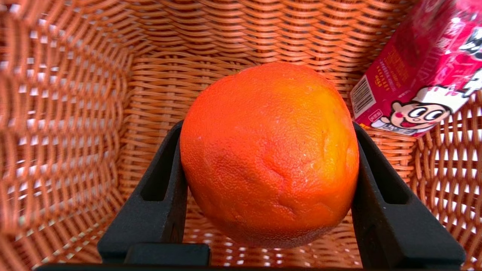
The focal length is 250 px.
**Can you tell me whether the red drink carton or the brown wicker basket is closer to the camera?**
the red drink carton

